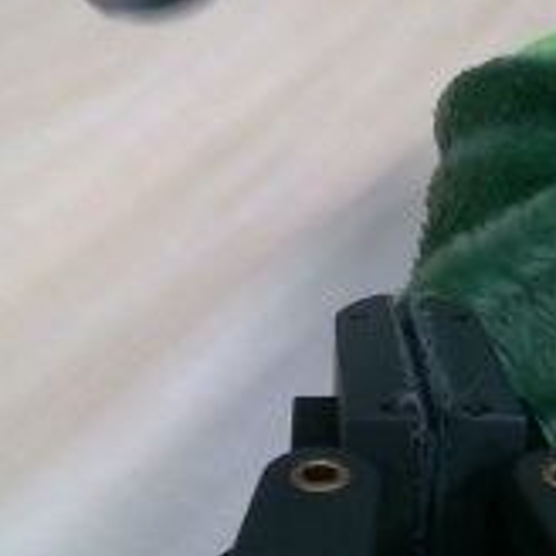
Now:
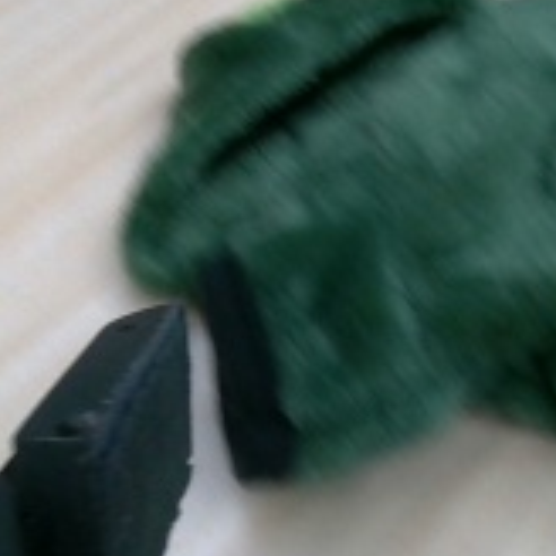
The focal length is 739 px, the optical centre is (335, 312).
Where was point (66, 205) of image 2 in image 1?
[198, 352]
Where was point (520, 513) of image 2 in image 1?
out of view
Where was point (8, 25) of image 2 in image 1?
[117, 99]
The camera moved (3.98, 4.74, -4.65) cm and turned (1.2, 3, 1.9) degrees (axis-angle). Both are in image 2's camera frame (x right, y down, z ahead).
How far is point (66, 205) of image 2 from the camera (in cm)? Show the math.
Same point in image 1: (198, 352)
Lens distortion: small
With the camera's turn undone = (198, 352) rotated by (-1.2, -3, -1.9) degrees = (159, 373)
Parallax in y = 373 - 205 = 168 px
Pixels from centre = 373 - 312 = 61 px
Depth = (focal length * move down - pixels from centre * move ahead) / parallax = (739 * 4.74 - 61 * (-4.65)) / 168 = (3502.86 - (-283.65)) / 168 = 3786.51 / 168 = 22.5 cm
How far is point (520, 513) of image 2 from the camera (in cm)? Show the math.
Same point in image 1: out of view, so can't triangulate
Estimated depth ~ 17.7 cm
